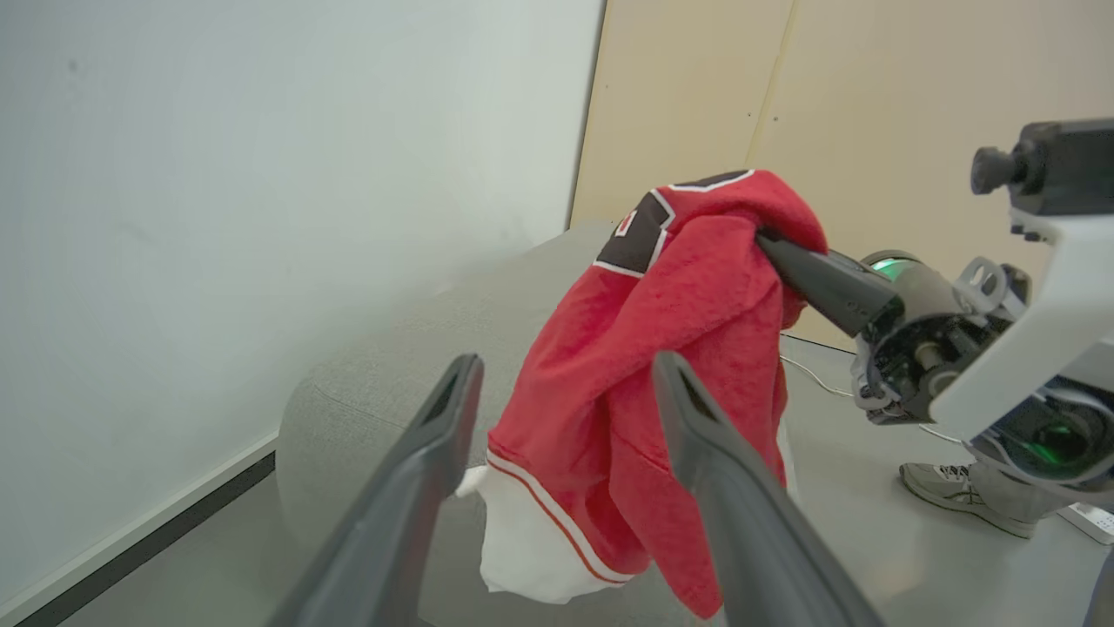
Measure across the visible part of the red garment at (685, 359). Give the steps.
True size ≈ 23.3 cm
Opposite edges: (582, 561), (778, 179)
Size in pixels = sqrt((778 - 582)^2 + (561 - 179)^2) = 429 px
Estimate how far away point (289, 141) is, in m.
0.571
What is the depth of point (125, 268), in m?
0.440
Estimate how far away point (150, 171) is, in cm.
43.6
